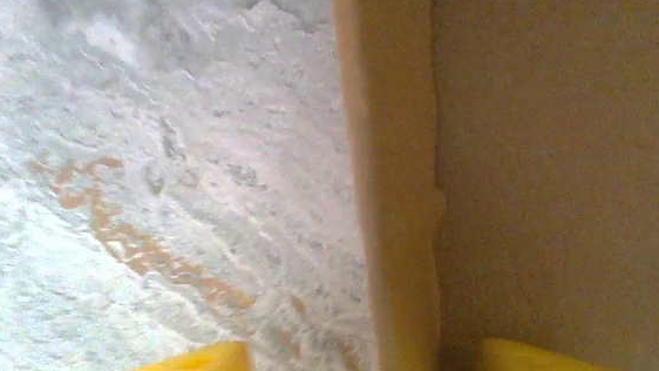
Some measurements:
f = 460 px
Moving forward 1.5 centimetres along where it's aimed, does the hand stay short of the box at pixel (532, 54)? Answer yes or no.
yes
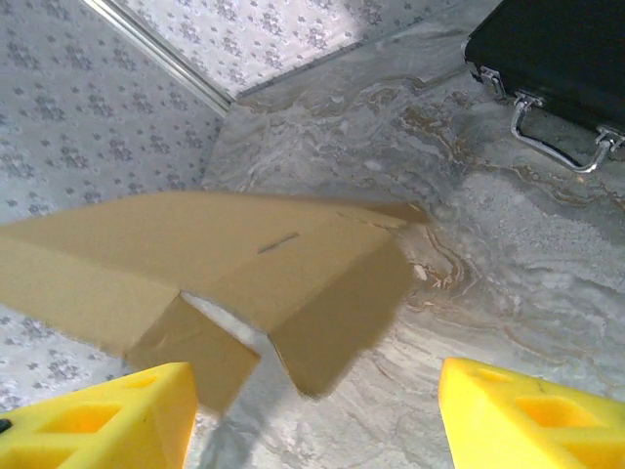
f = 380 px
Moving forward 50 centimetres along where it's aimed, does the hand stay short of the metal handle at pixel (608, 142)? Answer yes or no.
no
